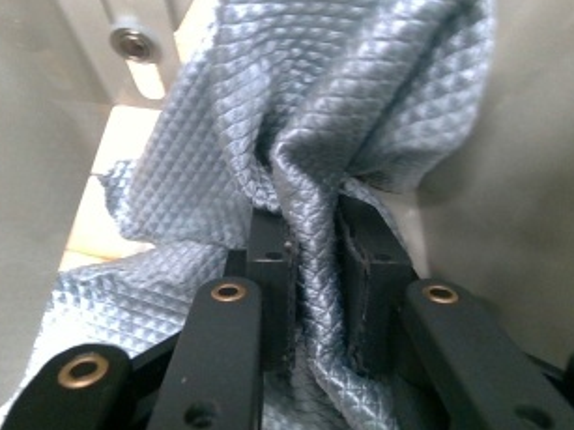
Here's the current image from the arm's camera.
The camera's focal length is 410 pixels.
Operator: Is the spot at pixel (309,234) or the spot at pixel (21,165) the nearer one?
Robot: the spot at pixel (309,234)
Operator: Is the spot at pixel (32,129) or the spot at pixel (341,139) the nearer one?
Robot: the spot at pixel (341,139)
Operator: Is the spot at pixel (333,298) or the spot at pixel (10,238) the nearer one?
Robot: the spot at pixel (333,298)
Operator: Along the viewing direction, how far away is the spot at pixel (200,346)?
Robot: 5.9 cm
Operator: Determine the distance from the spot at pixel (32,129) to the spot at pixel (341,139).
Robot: 10.6 cm
